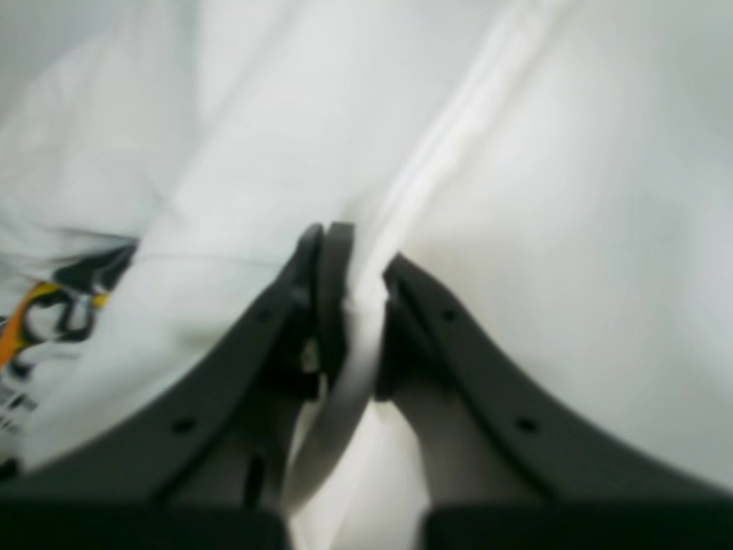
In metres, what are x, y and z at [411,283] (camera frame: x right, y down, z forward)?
(0.010, 0.002, 0.095)

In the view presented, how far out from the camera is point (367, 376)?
100 mm

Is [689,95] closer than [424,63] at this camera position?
Yes

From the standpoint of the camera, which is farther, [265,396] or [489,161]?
[489,161]

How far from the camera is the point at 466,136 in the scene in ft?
0.390

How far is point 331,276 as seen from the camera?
0.096m

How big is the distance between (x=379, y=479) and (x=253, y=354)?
0.307 ft

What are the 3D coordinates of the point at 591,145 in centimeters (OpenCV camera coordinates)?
(5.8, -3.4, 10.9)

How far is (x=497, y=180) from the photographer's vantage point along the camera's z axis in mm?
120

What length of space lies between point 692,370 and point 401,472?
0.087 metres

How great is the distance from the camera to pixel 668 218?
0.098 meters

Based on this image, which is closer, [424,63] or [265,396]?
[265,396]

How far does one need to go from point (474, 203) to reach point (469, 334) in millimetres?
52

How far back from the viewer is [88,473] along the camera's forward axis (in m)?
0.049

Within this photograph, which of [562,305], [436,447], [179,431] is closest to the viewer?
[179,431]

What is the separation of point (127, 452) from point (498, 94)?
0.384 ft

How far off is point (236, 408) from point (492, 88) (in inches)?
4.11

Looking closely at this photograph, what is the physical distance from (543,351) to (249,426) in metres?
0.084

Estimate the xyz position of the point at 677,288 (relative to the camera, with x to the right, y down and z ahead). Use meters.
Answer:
(0.071, 0.003, 0.097)

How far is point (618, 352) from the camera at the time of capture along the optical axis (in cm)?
10.5

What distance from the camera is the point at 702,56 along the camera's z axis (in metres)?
0.094

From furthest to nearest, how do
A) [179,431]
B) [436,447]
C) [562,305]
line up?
1. [562,305]
2. [436,447]
3. [179,431]

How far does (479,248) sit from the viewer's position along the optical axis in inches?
4.74
